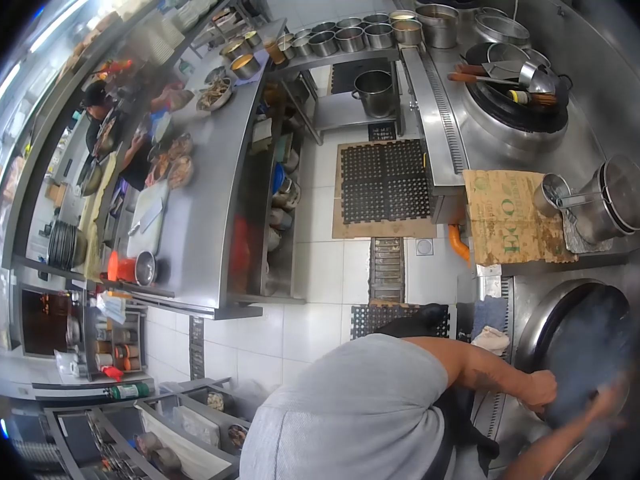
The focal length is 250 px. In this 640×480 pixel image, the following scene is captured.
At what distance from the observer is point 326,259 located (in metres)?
1.590

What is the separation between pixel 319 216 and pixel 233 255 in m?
0.681

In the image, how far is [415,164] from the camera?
155.9cm

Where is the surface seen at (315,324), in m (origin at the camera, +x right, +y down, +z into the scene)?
(-0.031, 0.539, 1.514)

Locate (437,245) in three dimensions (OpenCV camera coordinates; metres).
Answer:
(0.707, 0.030, 1.359)

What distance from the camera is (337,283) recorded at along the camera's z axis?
1515 mm

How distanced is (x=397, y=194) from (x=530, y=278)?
3.482 feet

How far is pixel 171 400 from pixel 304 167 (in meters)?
1.925

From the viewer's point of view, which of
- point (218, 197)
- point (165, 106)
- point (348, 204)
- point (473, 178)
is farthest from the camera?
point (348, 204)

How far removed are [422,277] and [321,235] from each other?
2.301 feet

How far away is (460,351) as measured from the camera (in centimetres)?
29.6

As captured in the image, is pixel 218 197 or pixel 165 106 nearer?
pixel 218 197

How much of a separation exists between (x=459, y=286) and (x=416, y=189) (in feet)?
2.548

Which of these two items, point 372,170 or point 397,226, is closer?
point 397,226

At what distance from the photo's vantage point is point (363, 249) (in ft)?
5.033

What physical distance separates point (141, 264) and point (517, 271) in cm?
152.2

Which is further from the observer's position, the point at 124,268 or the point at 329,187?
the point at 329,187

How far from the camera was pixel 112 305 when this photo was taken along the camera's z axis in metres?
1.705

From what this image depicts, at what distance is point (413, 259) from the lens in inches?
54.85

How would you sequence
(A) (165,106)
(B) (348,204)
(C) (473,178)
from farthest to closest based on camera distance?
1. (B) (348,204)
2. (A) (165,106)
3. (C) (473,178)

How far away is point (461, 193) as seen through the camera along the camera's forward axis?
73.3 cm

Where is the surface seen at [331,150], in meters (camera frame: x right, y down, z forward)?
(0.082, -0.683, 1.784)

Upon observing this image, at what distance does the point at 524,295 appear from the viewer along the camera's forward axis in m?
0.571
